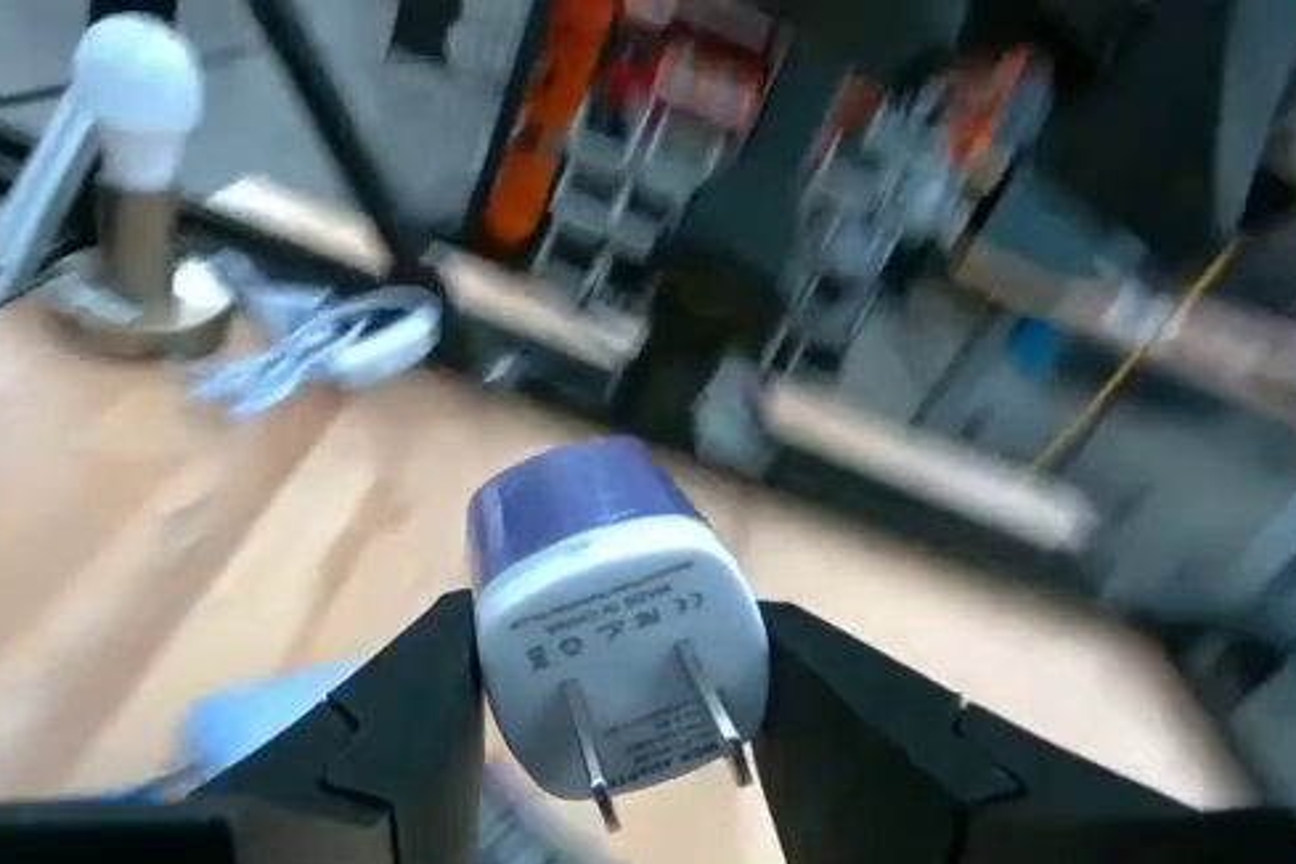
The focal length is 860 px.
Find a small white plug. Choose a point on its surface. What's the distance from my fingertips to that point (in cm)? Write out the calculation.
Where the fingertips would meet: pixel (611, 627), depth ≈ 10.9 cm
Small white plug: pixel (621, 626), depth ≈ 8.4 cm
Ahead = object depth - fingertip depth = 8.4 - 10.9 = -2.5 cm
Right of the fingertips ≈ -0.1 cm
Down from the fingertips ≈ -0.4 cm
Distance = √(ahead² + right² + down²) = √((-2.5)² + (-0.1)² + (-0.4)²) = 2.5 cm
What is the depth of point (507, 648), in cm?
8.5
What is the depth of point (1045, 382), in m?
3.40
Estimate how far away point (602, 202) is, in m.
2.53
